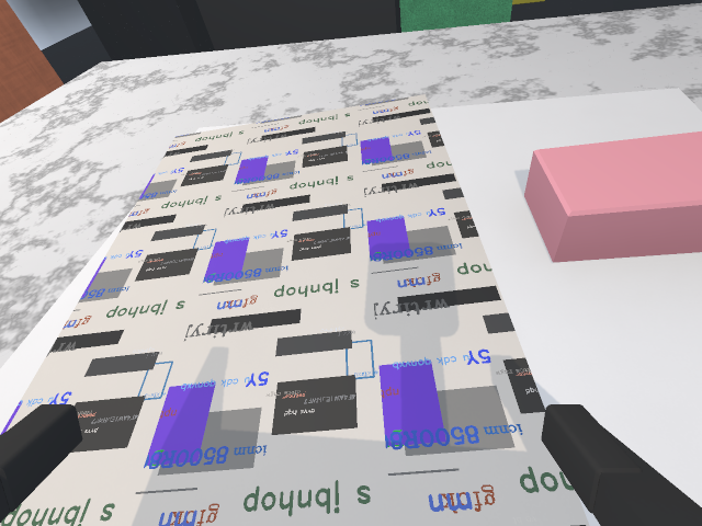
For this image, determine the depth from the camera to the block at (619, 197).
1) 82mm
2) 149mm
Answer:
2) 149mm
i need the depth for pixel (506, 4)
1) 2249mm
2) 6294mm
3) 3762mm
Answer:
1) 2249mm
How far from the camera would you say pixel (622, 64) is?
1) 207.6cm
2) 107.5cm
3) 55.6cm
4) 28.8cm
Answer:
4) 28.8cm
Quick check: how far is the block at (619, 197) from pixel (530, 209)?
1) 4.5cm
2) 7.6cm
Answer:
1) 4.5cm
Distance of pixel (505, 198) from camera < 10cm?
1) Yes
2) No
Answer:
2) No
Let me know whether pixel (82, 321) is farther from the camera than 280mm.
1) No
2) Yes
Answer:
1) No
